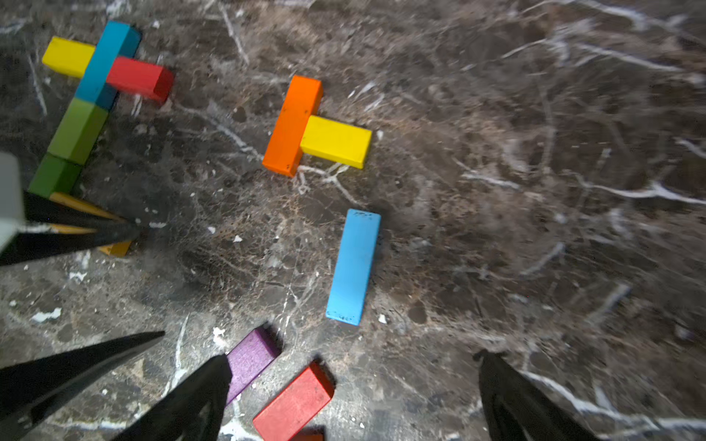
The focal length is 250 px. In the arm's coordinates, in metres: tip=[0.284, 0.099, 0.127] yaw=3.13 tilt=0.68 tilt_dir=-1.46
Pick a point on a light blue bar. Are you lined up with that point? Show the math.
Light blue bar: at (353, 267)
Where the gripper would land if it went straight down: (365, 322)
Offset right in the image: about -0.008 m
Offset up in the image: about 0.043 m
Image right, in the arm's axes = (cos(yaw), sin(yaw)) = (cos(3.13), sin(3.13)) = (-1.000, 0.012)
Image up, in the arm's axes = (-sin(yaw), cos(yaw)) = (-0.012, -1.000)
Move = offset right * image right + offset up * image up = -0.008 * (-1.000, 0.012) + 0.043 * (-0.012, -1.000) = (0.007, -0.043) m
Target = tip + move = (0.284, 0.099) + (0.007, -0.043) = (0.291, 0.056) m
Distance to move = sqrt(0.007^2 + (-0.043)^2) = 0.044 m
Lined up (within 0.02 m)? 0.044 >= 0.02, so no
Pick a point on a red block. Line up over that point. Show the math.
Red block: at (294, 400)
Where the gripper would land if it went straight down: (365, 322)
Offset right in the image: about -0.055 m
Offset up in the image: about -0.054 m
Image right, in the arm's axes = (cos(yaw), sin(yaw)) = (cos(3.13), sin(3.13)) = (-1.000, 0.012)
Image up, in the arm's axes = (-sin(yaw), cos(yaw)) = (-0.012, -1.000)
Move = offset right * image right + offset up * image up = -0.055 * (-1.000, 0.012) + (-0.054) * (-0.012, -1.000) = (0.056, 0.053) m
Target = tip + move = (0.284, 0.099) + (0.056, 0.053) = (0.340, 0.152) m
Distance to move = sqrt(0.056^2 + 0.053^2) = 0.077 m
Lined up already (within 0.02 m)? 0.077 >= 0.02, so no
